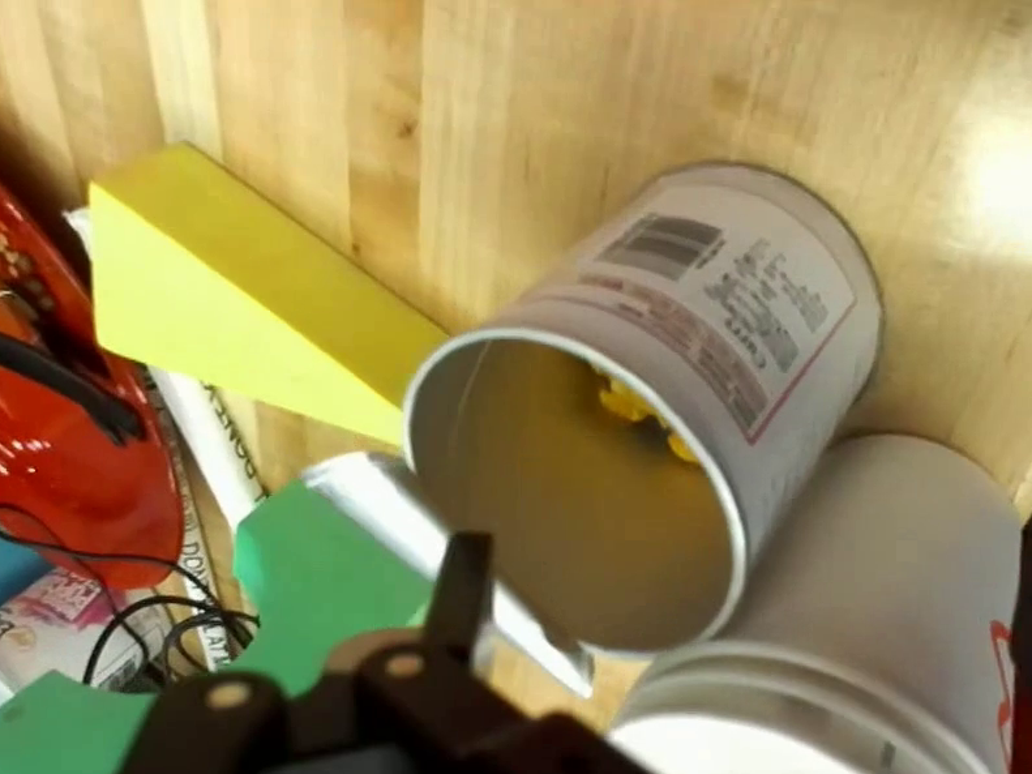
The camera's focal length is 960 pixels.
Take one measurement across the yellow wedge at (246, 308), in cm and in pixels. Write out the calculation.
True size ≈ 6.1 cm
Opposite edges: (212, 385), (288, 216)
Size in the image = sqrt((288 - 212)^2 + (385 - 216)^2) = 185 px
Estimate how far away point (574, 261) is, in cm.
18.8
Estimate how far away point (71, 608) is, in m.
0.496
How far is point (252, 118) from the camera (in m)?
0.292
